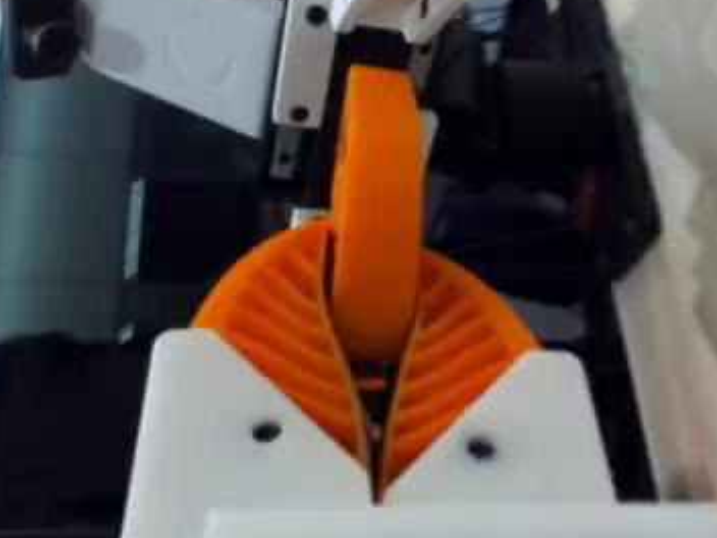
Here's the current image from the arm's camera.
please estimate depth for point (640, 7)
402 millimetres
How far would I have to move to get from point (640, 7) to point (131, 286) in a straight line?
1620 millimetres
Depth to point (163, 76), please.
310 millimetres
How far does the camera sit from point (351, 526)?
108 millimetres
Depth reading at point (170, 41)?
304 millimetres
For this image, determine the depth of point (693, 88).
351 millimetres
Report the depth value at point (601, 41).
441 millimetres
